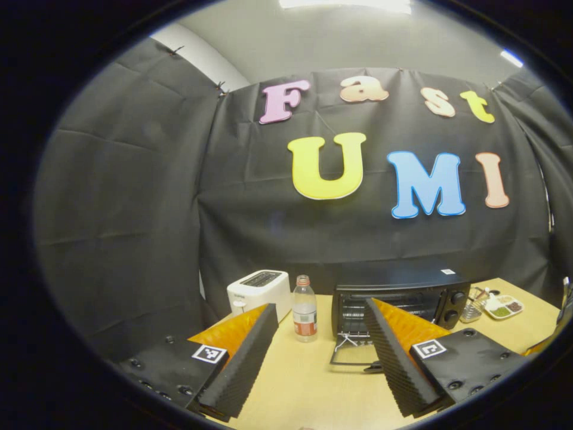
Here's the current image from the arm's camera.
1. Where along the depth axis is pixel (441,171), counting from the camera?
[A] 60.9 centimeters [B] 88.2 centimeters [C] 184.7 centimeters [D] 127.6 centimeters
A
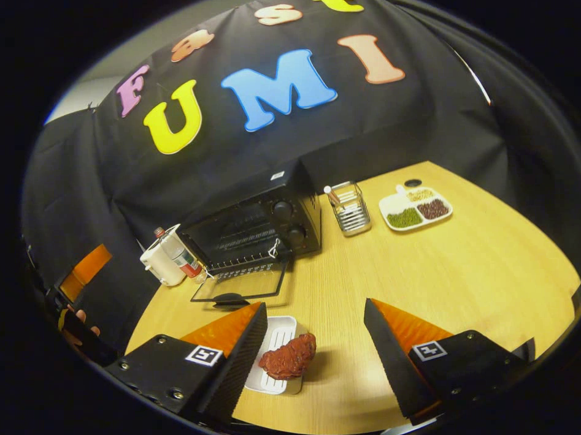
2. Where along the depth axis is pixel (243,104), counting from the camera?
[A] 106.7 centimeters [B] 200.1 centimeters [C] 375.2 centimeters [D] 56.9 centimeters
D
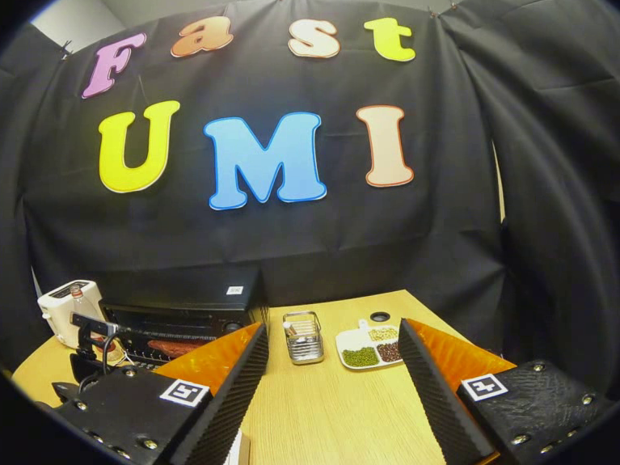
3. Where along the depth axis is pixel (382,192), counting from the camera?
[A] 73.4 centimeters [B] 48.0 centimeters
A
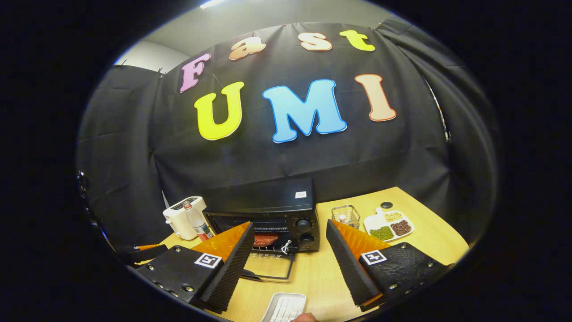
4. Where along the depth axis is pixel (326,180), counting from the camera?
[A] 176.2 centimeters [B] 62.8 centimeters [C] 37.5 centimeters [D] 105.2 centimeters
B
